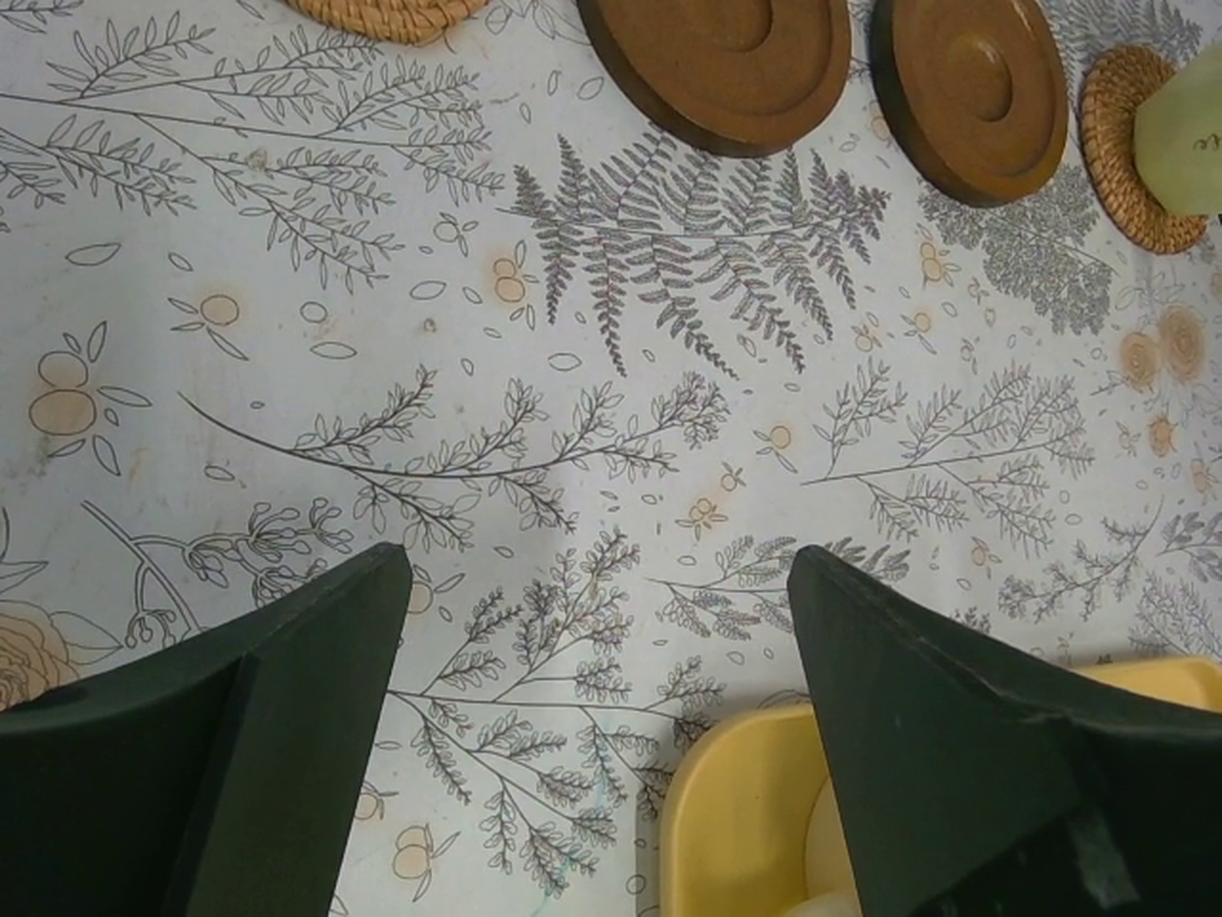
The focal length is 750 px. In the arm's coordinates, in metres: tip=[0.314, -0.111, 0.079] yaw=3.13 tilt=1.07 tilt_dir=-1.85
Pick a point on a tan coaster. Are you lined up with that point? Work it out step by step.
Tan coaster: at (1127, 75)
Spot straight below the gripper: (493, 562)
Error right in the image ≈ 0.315 m
Error up in the image ≈ 0.243 m
Image right, in the arm's axes = (cos(yaw), sin(yaw)) = (cos(3.13), sin(3.13)) = (-1.000, 0.012)
Image up, in the arm's axes = (-sin(yaw), cos(yaw)) = (-0.012, -1.000)
Move = error right × image right + error up × image up = 0.315 × (-1.000, 0.012) + 0.243 × (-0.012, -1.000) = (-0.318, -0.239) m
New position = tip + move = (0.314, -0.111) + (-0.318, -0.239) = (-0.004, -0.350) m
Length of the move = √((-0.318)² + (-0.239)²) = 0.398 m
Lined up (within 0.02 m)? 0.398 ≥ 0.02, so no
